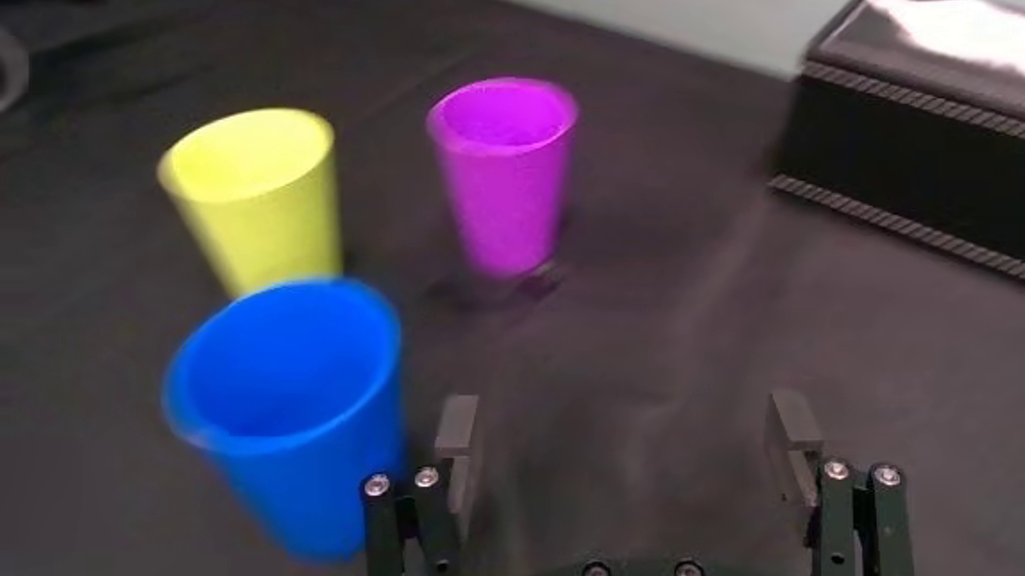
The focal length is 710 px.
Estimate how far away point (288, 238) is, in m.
0.295
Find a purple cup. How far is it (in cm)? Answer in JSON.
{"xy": [503, 129], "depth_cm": 36.1}
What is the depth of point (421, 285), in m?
0.351
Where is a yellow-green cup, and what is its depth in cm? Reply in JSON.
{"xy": [269, 222], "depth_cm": 28.3}
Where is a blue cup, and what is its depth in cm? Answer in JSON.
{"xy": [283, 389], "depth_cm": 24.9}
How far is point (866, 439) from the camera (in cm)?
28.8
